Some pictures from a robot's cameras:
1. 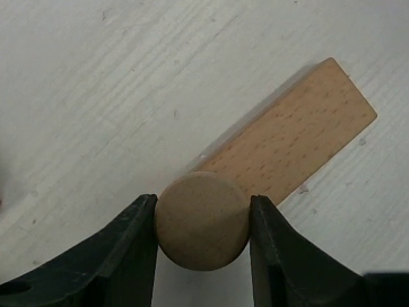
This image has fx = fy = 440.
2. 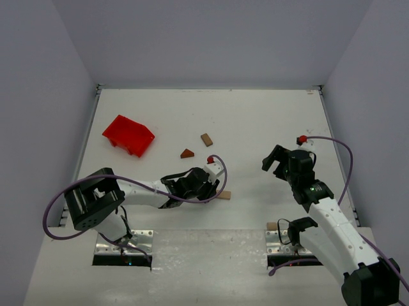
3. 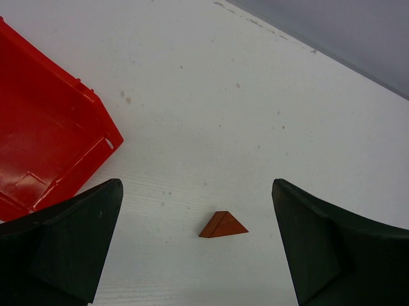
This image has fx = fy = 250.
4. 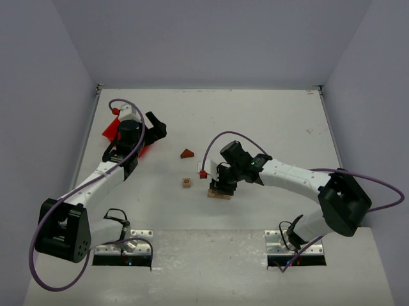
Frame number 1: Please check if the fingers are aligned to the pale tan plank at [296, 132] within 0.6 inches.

no

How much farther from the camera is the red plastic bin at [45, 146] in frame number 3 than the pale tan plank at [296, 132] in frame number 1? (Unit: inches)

3.8 inches

